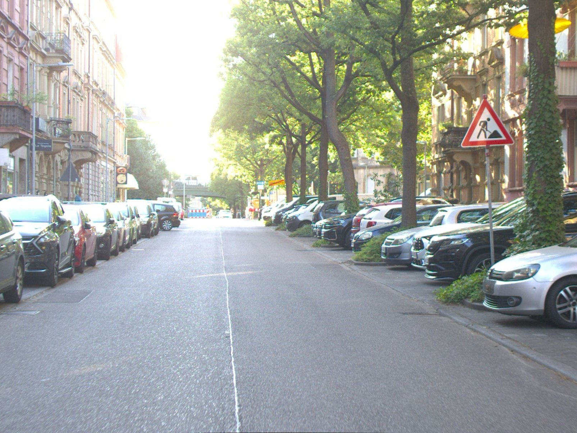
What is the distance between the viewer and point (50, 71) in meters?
57.8

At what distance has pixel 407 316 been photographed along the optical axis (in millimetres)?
16591

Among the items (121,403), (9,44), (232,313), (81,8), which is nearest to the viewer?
(121,403)

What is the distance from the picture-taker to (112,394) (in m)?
9.44

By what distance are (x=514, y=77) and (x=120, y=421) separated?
1739 inches

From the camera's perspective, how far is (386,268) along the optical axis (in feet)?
92.5

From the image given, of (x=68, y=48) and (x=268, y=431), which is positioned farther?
(x=68, y=48)

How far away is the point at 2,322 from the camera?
50.5 feet

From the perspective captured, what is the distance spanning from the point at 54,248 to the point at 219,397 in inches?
497

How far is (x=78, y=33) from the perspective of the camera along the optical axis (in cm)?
6716

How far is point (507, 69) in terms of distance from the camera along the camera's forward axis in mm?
51865

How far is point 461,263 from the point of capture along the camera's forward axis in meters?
19.3

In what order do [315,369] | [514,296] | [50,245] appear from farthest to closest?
[50,245] > [514,296] > [315,369]

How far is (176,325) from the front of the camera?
14.7m

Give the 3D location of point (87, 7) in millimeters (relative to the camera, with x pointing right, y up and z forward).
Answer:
(-11395, 11790, 69967)

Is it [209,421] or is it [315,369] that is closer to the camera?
[209,421]

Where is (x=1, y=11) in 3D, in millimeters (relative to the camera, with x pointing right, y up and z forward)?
(-10278, 7280, 44115)

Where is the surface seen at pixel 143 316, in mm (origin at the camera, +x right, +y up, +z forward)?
(-1855, -1275, 15794)

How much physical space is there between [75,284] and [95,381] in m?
11.9

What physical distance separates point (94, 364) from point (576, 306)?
6136 mm

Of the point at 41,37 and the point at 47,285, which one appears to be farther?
the point at 41,37

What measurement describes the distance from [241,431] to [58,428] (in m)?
1.19

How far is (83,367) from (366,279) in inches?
539
